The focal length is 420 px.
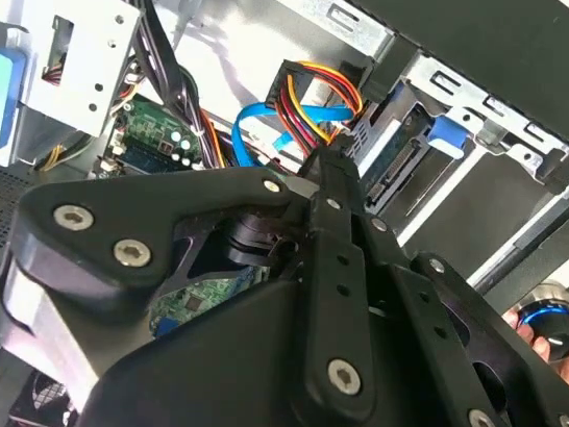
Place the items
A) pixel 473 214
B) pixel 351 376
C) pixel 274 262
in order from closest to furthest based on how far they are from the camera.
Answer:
pixel 351 376
pixel 274 262
pixel 473 214

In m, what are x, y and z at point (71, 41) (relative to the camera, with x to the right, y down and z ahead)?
(-0.084, -0.068, 0.163)

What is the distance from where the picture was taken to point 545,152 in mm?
168

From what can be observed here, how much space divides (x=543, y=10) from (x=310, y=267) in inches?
4.92

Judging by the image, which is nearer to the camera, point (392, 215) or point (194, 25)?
point (392, 215)

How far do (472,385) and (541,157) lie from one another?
145mm

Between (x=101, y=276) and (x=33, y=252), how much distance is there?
1.2cm

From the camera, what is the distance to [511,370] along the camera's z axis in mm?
94

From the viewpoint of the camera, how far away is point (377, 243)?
11.7 centimetres

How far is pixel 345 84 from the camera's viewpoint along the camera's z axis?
222 millimetres

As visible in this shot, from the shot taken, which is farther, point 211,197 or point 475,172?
point 475,172

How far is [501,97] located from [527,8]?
0.103 ft

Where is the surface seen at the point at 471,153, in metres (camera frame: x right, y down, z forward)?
(0.086, -0.028, 0.186)

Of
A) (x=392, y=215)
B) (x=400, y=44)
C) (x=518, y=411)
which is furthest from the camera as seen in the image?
(x=392, y=215)

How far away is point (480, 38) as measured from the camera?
140mm

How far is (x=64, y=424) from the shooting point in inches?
13.55

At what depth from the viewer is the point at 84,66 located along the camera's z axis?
0.168 meters

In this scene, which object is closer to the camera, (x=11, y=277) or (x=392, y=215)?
(x=11, y=277)

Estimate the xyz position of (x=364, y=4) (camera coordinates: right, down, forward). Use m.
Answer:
(0.027, -0.072, 0.138)

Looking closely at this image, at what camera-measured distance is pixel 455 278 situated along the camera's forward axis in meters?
0.114

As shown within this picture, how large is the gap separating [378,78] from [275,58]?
7.12 inches

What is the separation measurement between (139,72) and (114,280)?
257 mm

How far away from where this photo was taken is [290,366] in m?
0.068
